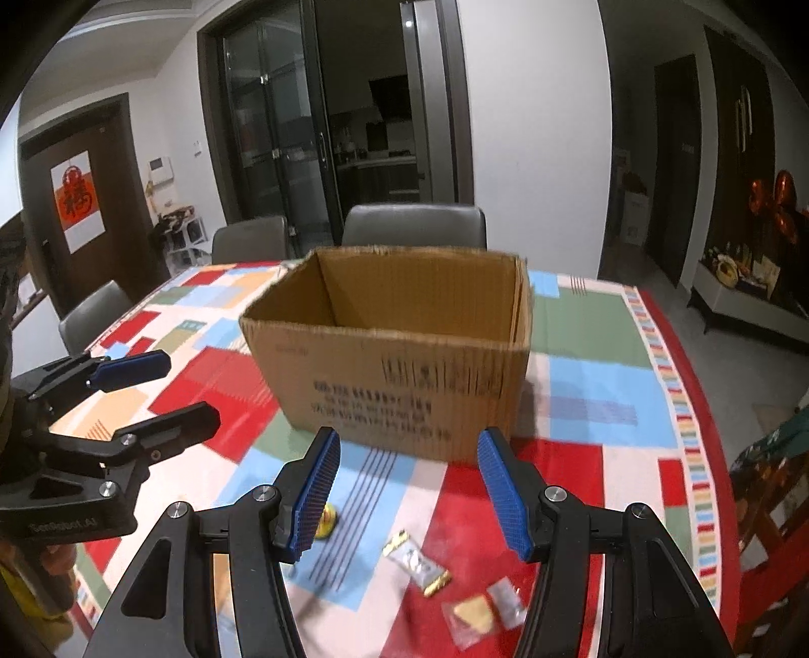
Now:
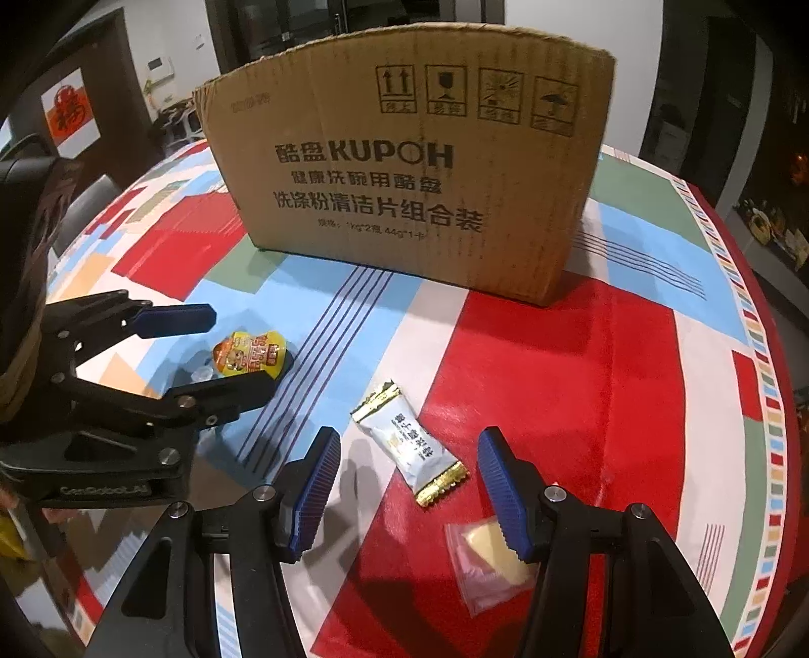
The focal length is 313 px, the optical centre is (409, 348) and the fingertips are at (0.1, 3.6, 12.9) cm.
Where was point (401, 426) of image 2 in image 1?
[412, 556]
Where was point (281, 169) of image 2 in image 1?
[317, 393]
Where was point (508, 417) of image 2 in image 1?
[478, 545]
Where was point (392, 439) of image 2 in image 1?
[407, 563]
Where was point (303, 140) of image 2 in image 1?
[334, 383]
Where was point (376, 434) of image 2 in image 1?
[398, 561]
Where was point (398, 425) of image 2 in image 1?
[410, 555]
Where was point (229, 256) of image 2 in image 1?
[268, 430]
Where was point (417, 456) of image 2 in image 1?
[422, 571]
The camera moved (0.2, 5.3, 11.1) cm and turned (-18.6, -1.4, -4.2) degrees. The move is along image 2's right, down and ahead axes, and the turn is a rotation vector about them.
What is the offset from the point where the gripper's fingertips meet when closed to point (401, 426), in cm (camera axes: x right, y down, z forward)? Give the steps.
In image 1: (412, 556)
Lens distortion: too large to triangulate
Depth ≈ 13.5 cm
Right of the camera = (x - centre x) * depth / focal length = (401 - 409) * 13.5 / 313 = -0.3 cm
Down from the camera = (y - centre y) * depth / focal length = (426 - 348) * 13.5 / 313 = 3.4 cm
From the fingertips = (right, down, depth) - fingertips = (-0.3, 3.4, 13.5) - (0.1, 3.6, 12.9) = (-0.4, -0.2, 0.6) cm
Between the fingers? maybe
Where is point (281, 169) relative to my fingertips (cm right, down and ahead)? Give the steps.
In image 1: (317, 393)
Lens distortion: too large to triangulate
Depth ≈ 15.2 cm
Right of the camera ≈ -7.6 cm
Down from the camera ≈ -10.6 cm
From the fingertips = (right, down, depth) - fingertips = (-7.6, -10.6, 15.2) - (0.1, 3.6, 12.9) = (-7.7, -14.2, 2.3) cm
Between the fingers? no
